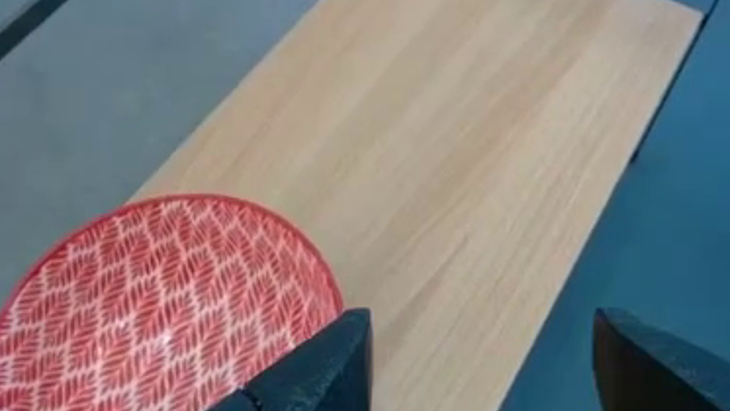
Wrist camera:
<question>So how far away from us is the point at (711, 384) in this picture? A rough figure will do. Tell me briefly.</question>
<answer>The depth of the point at (711, 384) is 71 millimetres.</answer>
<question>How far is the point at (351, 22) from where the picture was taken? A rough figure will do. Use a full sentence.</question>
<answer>Looking through the camera, the point at (351, 22) is about 369 millimetres away.</answer>
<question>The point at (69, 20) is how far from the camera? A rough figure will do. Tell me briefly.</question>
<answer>The point at (69, 20) sits 1750 millimetres from the camera.</answer>
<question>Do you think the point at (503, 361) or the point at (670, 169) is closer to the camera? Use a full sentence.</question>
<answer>In this photo, of the point at (503, 361) and the point at (670, 169), the one closer to the camera is the point at (503, 361).</answer>
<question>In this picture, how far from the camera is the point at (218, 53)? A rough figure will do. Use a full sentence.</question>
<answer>From where the picture was taken, the point at (218, 53) is about 1655 millimetres away.</answer>
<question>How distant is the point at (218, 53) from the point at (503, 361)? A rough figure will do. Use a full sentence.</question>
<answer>From the point at (503, 361) to the point at (218, 53) it is 1526 millimetres.</answer>
